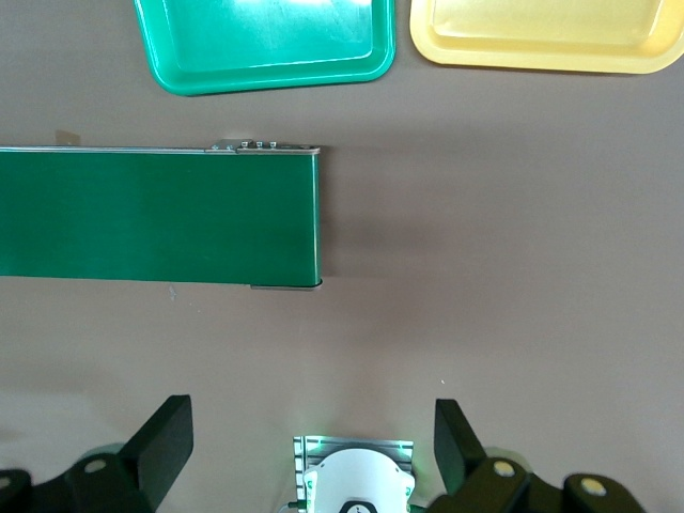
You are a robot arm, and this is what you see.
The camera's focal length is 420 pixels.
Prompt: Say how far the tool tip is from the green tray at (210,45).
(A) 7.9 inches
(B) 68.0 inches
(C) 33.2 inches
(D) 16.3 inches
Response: D

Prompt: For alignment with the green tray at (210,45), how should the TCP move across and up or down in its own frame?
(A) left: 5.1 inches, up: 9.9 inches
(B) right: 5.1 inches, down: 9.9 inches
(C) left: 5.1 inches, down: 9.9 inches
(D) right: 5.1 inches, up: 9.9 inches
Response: A

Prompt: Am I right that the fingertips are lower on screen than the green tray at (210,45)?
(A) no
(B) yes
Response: B

